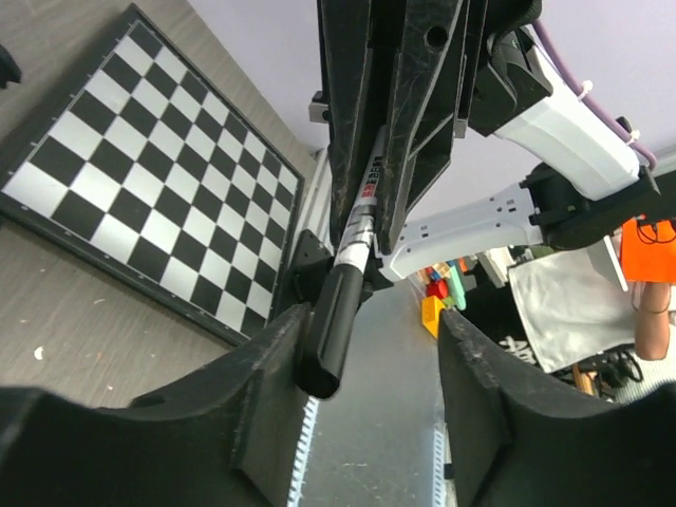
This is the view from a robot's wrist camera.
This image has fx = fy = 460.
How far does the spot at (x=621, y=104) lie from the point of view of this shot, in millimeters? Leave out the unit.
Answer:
679
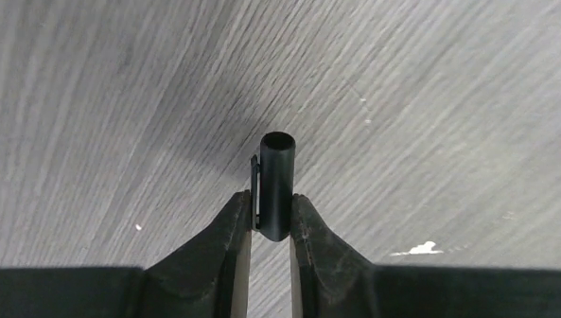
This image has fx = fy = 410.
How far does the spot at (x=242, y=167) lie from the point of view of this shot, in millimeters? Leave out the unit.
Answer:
155
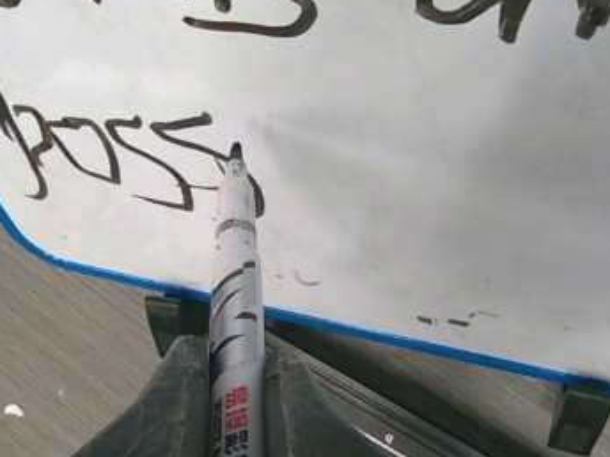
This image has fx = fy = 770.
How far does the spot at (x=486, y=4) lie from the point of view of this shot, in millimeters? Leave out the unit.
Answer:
142
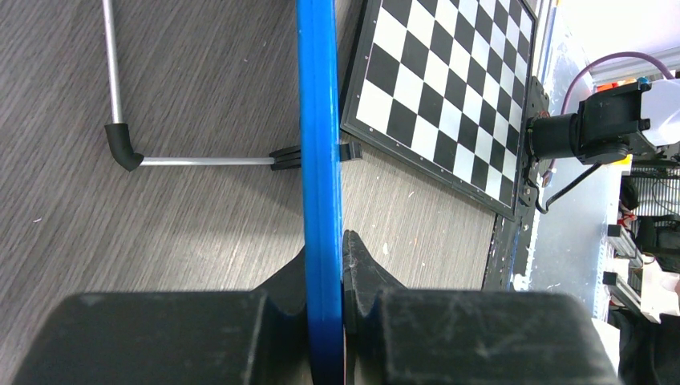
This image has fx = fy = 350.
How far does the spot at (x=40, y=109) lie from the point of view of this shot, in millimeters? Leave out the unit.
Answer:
171
